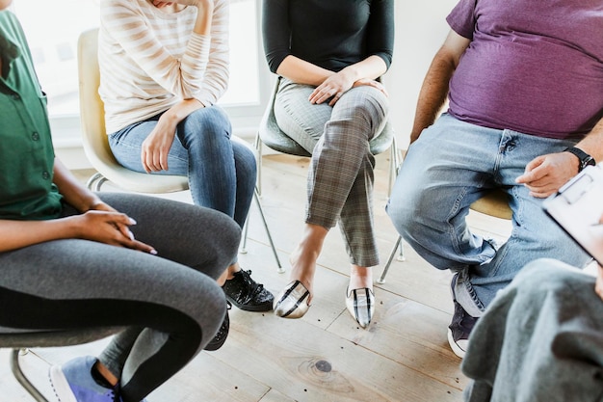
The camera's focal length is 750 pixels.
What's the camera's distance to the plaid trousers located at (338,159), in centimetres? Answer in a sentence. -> The plaid trousers located at (338,159) is at a depth of 226.6 centimetres.
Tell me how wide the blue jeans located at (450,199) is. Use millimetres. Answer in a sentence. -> The width across the blue jeans located at (450,199) works out to 508 millimetres.
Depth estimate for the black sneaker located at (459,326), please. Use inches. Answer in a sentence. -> Relative to the camera, the black sneaker located at (459,326) sits at a depth of 91.7 inches.
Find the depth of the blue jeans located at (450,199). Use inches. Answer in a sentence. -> The blue jeans located at (450,199) is at a depth of 88.5 inches.
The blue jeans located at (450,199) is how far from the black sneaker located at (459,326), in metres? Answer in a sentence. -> The 3D distance between the black sneaker located at (459,326) and the blue jeans located at (450,199) comes to 0.406 metres.
